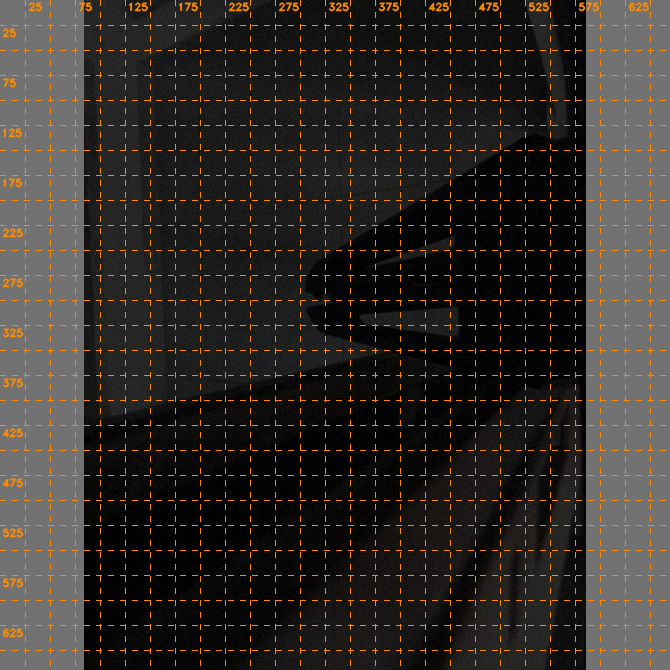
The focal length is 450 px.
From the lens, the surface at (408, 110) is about 127.6 cm away.
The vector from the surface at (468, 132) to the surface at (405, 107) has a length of 20.7 cm.
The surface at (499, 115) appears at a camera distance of 115.6 cm.
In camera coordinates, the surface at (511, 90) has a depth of 113.7 cm.
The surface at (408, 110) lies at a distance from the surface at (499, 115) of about 26.0 cm.
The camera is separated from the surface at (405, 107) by 127.9 cm.
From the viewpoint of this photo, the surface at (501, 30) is 113.3 cm away.
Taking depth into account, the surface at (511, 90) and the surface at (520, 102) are 4.4 cm apart.
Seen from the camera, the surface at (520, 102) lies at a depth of 112.8 cm.
